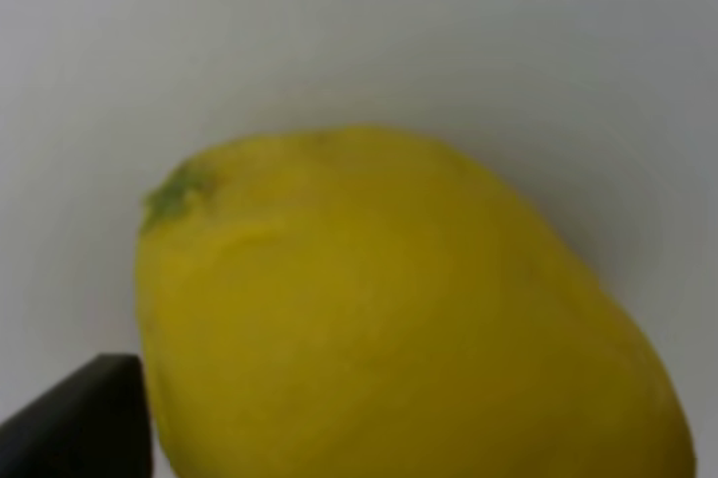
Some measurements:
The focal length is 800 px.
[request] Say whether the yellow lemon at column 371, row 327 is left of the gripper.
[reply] Yep.
